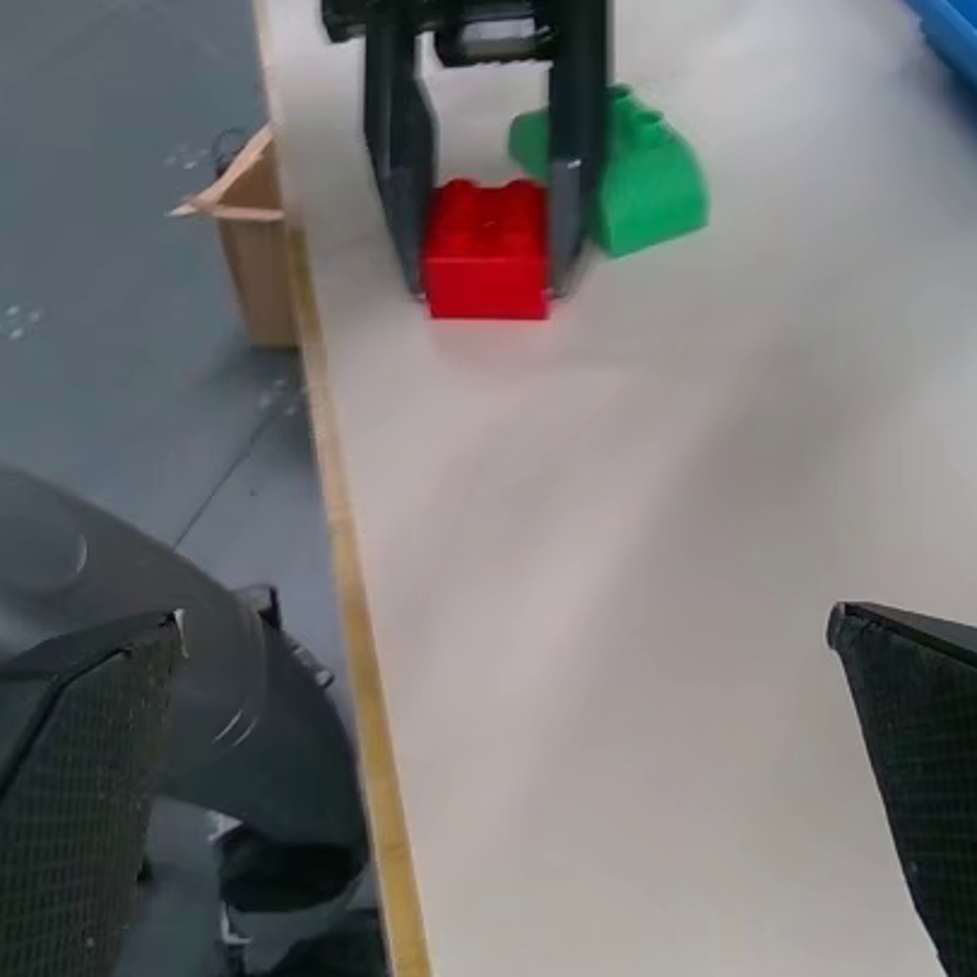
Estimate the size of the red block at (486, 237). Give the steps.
Actual size ≈ 3.3 cm
Edges: (486, 188), (486, 316)
Apparent size = 316 - 188 = 128 px
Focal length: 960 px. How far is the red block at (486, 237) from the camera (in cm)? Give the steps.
Depth = focal length * actual size / apparent size = 960 * 3.3 / 128 = 24.8 cm
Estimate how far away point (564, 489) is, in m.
0.21
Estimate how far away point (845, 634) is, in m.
0.10
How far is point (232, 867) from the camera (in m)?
0.56
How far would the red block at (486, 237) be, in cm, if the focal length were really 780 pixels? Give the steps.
Depth = focal length * actual size / apparent size = 780 * 3.3 / 128 = 20.1 cm
